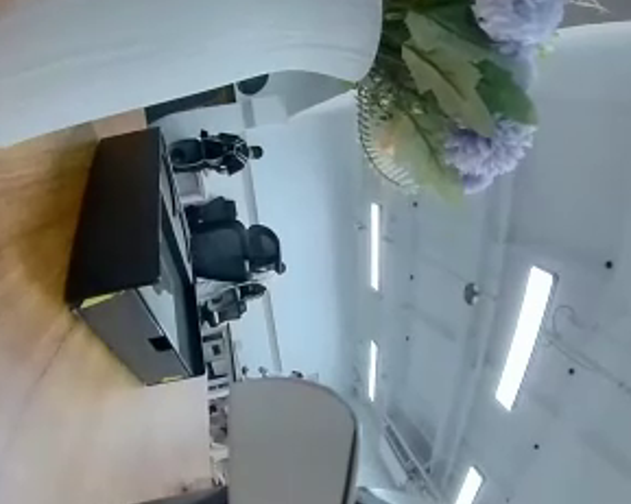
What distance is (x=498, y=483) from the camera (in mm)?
3343

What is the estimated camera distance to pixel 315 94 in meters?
3.74

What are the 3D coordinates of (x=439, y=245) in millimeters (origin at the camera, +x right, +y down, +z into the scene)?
(1594, -118, 4197)

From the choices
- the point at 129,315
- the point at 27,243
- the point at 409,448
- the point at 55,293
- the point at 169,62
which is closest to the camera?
the point at 169,62

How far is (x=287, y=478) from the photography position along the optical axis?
0.208 feet

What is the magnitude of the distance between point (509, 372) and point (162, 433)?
9.049 ft

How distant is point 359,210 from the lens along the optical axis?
17.372 feet

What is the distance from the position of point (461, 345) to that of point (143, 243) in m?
4.32

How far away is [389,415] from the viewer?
5.42 meters

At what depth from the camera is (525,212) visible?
116.92 inches

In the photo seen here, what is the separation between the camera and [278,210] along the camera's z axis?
5120mm

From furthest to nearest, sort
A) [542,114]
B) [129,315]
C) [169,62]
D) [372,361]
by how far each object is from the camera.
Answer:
[372,361] > [542,114] > [129,315] > [169,62]

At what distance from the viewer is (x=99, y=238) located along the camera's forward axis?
0.861 ft

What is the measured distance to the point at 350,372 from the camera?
5930 mm

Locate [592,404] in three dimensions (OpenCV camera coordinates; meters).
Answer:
(2.581, 1.237, 2.327)

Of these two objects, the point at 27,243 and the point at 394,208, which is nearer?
the point at 27,243

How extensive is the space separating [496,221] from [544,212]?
0.53 m

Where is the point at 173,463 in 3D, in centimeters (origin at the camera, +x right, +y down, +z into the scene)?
(-20.4, 29.7, 38.0)

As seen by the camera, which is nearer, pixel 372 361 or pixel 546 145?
pixel 546 145

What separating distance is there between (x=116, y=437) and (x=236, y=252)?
1.34 metres

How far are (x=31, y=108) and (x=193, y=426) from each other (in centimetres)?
61.3

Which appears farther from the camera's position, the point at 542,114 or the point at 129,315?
the point at 542,114

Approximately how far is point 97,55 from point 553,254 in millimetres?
3428
